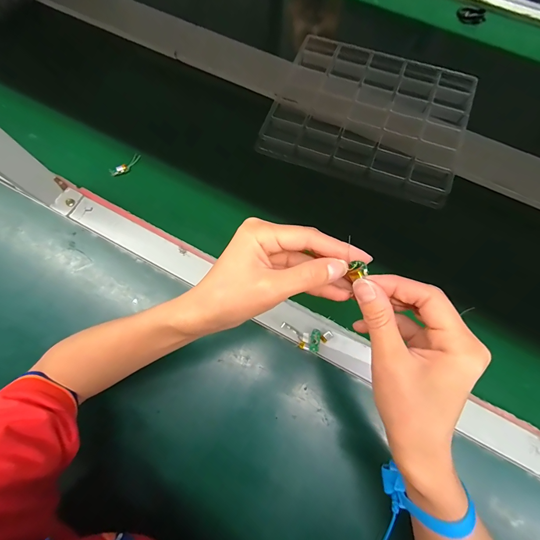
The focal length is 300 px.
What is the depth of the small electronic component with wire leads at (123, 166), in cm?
47.7
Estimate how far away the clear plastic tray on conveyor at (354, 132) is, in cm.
48.2
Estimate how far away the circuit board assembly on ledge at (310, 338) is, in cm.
37.9
